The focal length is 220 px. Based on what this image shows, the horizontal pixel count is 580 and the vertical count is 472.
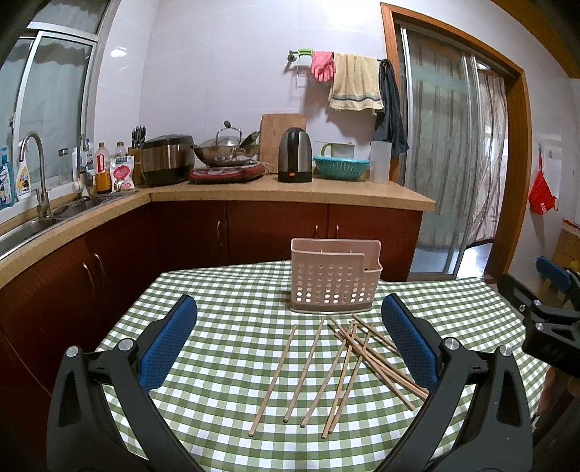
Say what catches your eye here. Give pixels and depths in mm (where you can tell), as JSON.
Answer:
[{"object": "L-shaped kitchen counter", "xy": [290, 190], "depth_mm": 743}, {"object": "green checked tablecloth", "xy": [232, 327], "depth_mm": 406}, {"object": "sink", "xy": [36, 225]}, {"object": "pink perforated utensil holder", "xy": [335, 287], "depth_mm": 428}]

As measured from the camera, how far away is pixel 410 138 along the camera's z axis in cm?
120.3

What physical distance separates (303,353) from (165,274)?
1.486 ft

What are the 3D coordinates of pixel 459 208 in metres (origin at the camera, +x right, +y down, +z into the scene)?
(1.412, -0.212, 1.463)

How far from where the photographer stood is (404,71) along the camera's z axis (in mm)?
1045

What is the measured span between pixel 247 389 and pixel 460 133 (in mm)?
2043

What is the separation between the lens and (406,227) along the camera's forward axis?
0.763 m

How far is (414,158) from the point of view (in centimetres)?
141.4

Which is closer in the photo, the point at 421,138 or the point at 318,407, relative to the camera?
the point at 318,407

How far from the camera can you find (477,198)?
53.87 inches

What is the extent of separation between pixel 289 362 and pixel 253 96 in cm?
132.1

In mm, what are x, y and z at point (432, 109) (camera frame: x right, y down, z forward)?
(1093, -959, 1254)

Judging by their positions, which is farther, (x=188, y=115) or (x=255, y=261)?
(x=188, y=115)

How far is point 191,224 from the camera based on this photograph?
82.7cm

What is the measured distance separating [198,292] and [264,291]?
16.7 centimetres

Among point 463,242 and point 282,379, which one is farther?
point 463,242

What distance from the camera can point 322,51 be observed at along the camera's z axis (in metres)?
0.939

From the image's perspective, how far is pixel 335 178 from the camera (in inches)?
40.82
